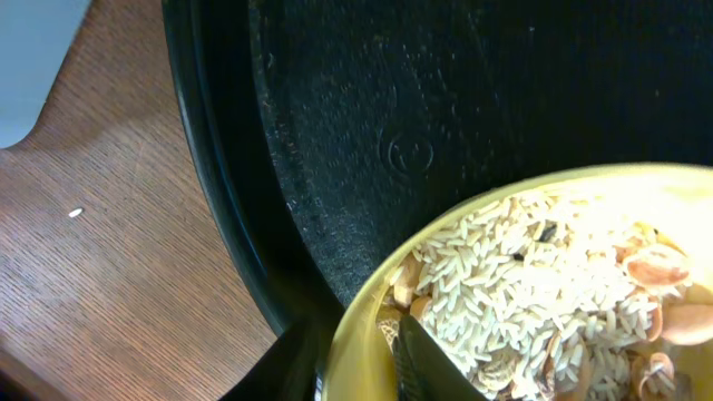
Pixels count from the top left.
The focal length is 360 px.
Along the viewing direction, how far away is the yellow bowl near (369, 318)? A rough figure will do.

10cm.

